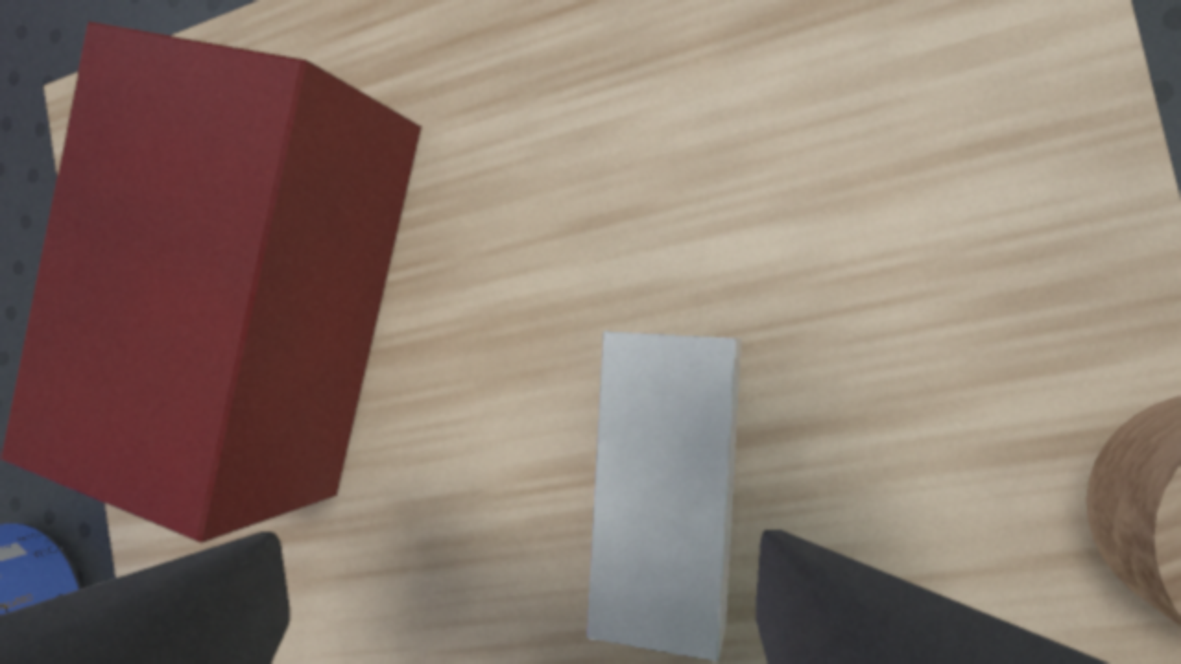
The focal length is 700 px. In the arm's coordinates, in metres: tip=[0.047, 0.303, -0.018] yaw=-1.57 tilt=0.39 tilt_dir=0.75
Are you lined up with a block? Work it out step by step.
Block: pixel (663, 491)
Spot straight below the gripper: (602, 503)
Gap right in the image: about 0.013 m
Gap up in the image: about 0.003 m
Image right, in the arm's axes = (cos(yaw), sin(yaw)) = (cos(-1.57), sin(-1.57)) = (0.001, -1.000)
Image up, in the arm's axes = (-sin(yaw), cos(yaw)) = (1.000, 0.001)
Move = gap right * image right + gap up * image up = 0.013 * (0.001, -1.000) + 0.003 * (1.000, 0.001) = (0.003, -0.013) m
Goal = tip + move = (0.047, 0.303) + (0.003, -0.013) = (0.050, 0.290) m
Distance to move = sqrt(0.003^2 + (-0.013)^2) = 0.013 m
Lined up (within 0.02 m)? 0.013 < 0.02, so yes
